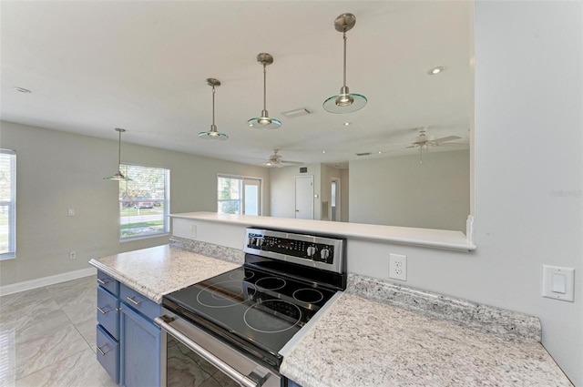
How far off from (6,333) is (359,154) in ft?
20.2

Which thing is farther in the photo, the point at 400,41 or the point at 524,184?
the point at 400,41

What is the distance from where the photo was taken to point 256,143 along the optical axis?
14.8 feet

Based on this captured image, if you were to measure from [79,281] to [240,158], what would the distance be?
4136mm

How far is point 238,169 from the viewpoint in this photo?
6.87 meters

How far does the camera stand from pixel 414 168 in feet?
18.3

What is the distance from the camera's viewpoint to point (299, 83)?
2.07 metres

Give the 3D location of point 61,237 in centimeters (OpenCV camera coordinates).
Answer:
(-371, 70, 361)

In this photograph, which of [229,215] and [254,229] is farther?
[229,215]

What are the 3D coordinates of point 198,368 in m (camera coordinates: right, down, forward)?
(-0.44, 0.82, 1.05)

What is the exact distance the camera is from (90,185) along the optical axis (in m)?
3.91

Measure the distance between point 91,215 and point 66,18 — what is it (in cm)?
370

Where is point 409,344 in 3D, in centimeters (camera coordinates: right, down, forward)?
(42, 54, 79)

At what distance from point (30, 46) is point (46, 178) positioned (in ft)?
9.29

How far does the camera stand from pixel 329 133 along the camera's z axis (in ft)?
12.4

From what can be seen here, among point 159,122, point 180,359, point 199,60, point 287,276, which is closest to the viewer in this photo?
point 180,359

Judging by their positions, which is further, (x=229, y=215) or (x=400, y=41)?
(x=229, y=215)

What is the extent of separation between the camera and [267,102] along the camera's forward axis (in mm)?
2500

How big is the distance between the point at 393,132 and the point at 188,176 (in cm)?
459

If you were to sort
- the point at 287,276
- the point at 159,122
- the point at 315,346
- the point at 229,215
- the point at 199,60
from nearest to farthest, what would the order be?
the point at 315,346 < the point at 287,276 < the point at 199,60 < the point at 229,215 < the point at 159,122

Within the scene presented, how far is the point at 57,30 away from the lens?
1.41 metres

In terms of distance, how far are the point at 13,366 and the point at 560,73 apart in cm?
389

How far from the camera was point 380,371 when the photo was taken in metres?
0.67
